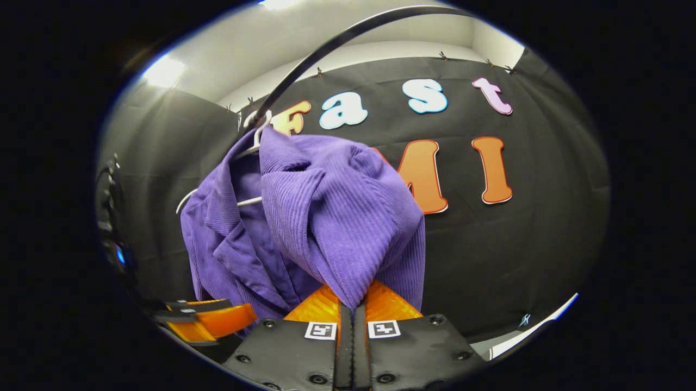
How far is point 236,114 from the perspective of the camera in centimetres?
101.3

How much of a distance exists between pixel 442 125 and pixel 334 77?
720 millimetres

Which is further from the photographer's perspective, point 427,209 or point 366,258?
point 427,209

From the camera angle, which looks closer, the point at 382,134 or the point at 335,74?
the point at 382,134

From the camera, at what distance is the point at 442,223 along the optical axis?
60.5 cm

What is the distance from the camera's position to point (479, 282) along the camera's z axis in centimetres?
51.8

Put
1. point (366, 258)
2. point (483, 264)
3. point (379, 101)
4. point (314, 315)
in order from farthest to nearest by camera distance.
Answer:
point (379, 101) → point (483, 264) → point (366, 258) → point (314, 315)

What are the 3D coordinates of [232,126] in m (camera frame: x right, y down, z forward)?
(-0.877, -0.619, 0.971)

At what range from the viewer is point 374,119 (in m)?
0.707

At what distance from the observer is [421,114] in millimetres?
644

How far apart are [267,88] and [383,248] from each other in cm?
158.3

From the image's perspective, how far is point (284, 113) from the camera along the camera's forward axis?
0.881 meters

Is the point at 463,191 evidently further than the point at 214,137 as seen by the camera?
No

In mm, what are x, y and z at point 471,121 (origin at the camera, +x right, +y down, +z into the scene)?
(556, -408, 575)

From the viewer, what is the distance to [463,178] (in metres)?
0.590

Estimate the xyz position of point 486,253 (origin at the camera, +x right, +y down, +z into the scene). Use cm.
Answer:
(57.7, 25.6, 53.0)

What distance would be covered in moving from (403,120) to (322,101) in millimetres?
463

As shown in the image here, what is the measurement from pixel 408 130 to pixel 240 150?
2.116 feet

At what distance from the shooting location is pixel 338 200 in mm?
115

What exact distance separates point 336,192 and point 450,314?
0.887 metres

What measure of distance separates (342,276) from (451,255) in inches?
26.39

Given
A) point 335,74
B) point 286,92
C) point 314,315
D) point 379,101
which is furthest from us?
point 286,92

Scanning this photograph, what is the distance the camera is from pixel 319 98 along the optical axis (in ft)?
2.678
